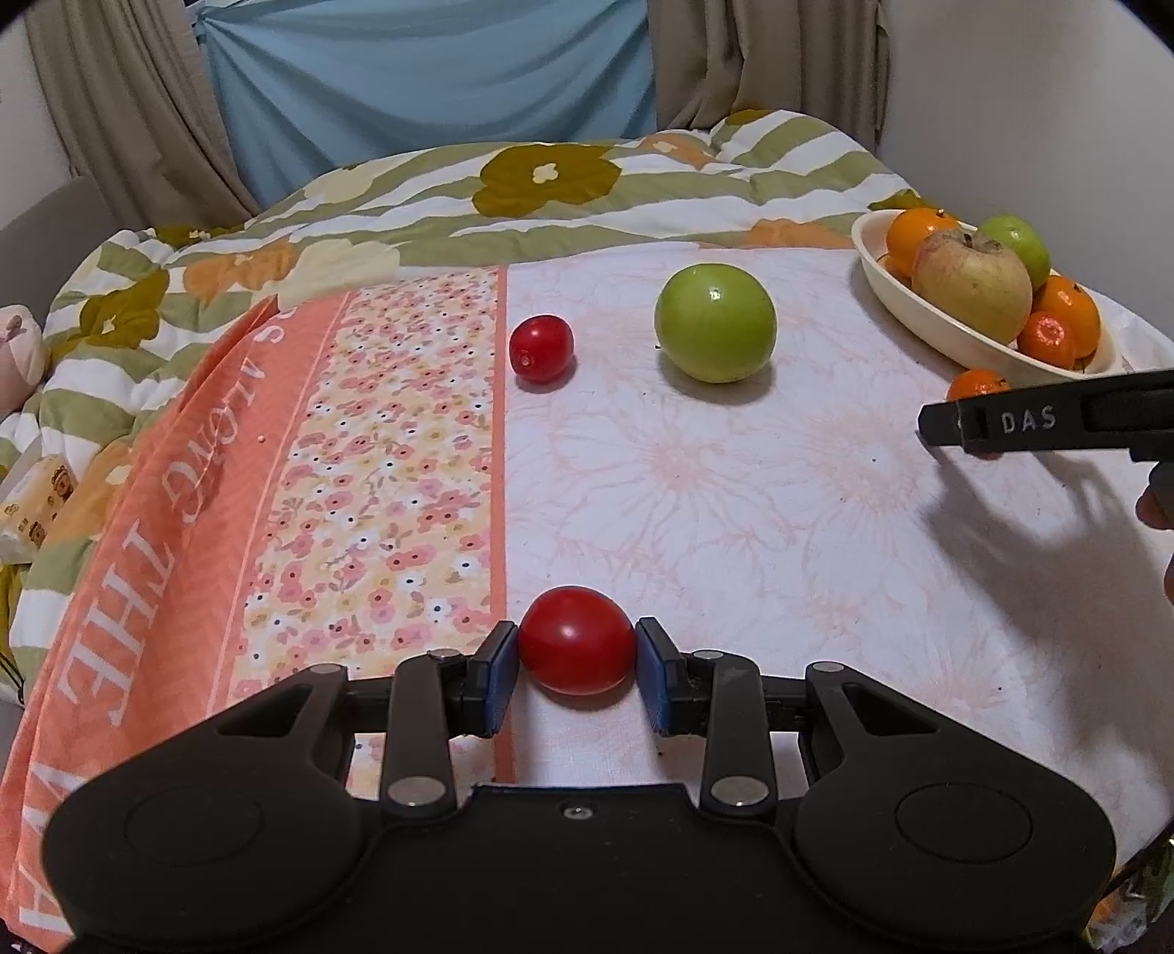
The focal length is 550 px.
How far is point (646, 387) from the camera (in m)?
0.246
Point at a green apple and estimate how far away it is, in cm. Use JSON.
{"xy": [715, 316], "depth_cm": 21.2}
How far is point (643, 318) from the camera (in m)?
0.282
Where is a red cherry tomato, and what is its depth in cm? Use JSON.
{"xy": [577, 641], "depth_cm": 13.8}
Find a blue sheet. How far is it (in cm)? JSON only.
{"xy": [320, 87], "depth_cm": 99.7}
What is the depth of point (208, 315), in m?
0.730
